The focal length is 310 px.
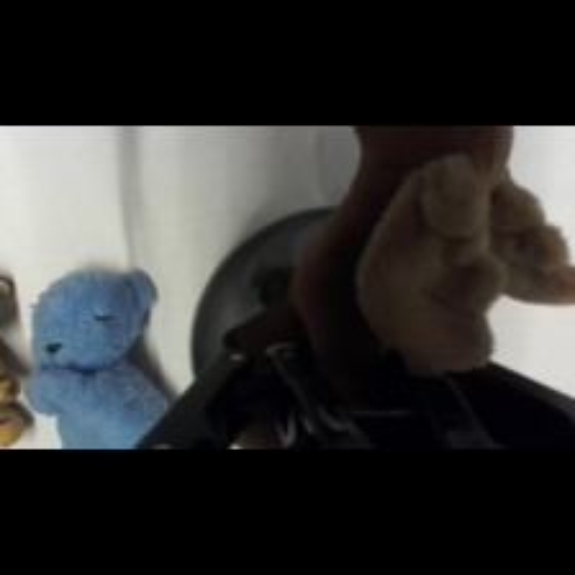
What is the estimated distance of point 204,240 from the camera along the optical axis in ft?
0.762

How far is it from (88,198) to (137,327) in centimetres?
10.0

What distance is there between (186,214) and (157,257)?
1.55 inches

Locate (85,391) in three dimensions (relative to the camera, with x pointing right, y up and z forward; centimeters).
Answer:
(-12.2, -6.1, 18.7)

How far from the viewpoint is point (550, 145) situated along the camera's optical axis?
228 mm

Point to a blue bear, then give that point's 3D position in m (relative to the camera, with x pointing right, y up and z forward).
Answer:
(91, 352), at (-0.124, -0.039, 0.195)

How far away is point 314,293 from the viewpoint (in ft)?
0.370

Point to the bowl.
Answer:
(245, 288)

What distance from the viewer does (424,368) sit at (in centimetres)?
9.8

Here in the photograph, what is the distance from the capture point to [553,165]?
9.08 inches

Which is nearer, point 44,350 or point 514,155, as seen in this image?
point 44,350

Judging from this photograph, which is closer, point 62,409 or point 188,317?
point 62,409

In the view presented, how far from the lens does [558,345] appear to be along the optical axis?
258 millimetres

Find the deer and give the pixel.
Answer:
[442,257]

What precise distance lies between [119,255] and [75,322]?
60 mm

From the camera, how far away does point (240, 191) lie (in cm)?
22.7

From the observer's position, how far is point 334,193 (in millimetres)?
228

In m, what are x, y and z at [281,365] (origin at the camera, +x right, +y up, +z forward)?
(-0.003, -0.025, 0.103)

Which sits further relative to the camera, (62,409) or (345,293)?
(62,409)
